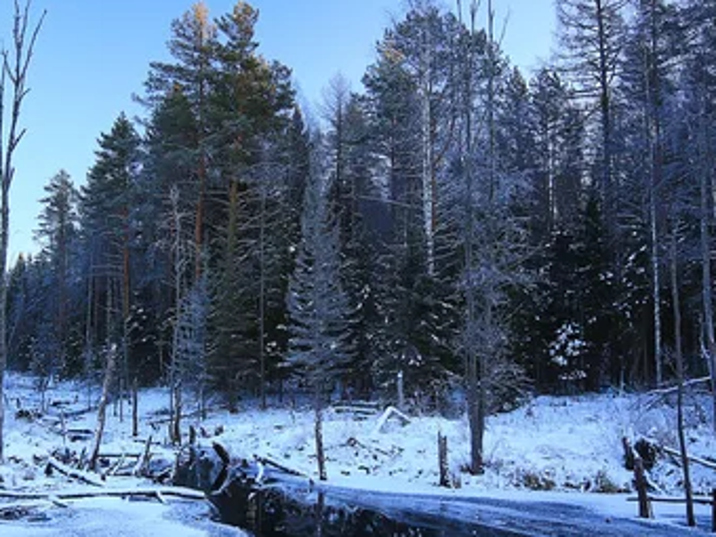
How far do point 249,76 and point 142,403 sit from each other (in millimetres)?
17550

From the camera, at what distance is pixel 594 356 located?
26.6 meters

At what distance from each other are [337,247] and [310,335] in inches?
227

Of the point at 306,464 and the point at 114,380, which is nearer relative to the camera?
the point at 306,464

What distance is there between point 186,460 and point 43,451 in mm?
4558

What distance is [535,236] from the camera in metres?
31.3

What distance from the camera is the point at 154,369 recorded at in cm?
3608

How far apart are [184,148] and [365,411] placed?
14633 mm

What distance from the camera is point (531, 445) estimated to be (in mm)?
17876

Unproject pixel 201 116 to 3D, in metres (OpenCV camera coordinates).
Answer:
(-7.36, -7.06, 29.58)

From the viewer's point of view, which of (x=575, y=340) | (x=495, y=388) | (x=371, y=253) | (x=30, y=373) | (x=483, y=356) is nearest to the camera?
(x=483, y=356)

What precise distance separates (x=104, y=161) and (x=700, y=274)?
106 ft

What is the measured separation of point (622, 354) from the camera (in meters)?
26.2

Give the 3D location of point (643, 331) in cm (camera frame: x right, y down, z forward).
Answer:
(1044, 238, 2561)

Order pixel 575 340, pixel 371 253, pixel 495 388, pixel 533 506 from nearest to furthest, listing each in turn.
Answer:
pixel 533 506
pixel 495 388
pixel 575 340
pixel 371 253

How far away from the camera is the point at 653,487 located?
14.9 m

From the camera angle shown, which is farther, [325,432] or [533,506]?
[325,432]

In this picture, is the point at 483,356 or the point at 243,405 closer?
the point at 483,356

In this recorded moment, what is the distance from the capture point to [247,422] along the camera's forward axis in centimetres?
2594

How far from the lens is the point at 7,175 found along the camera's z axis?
16.1 m

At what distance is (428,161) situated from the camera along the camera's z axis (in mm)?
24611

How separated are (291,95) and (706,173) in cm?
2006

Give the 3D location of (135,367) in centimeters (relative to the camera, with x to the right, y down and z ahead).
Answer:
(-1268, 564, 3530)
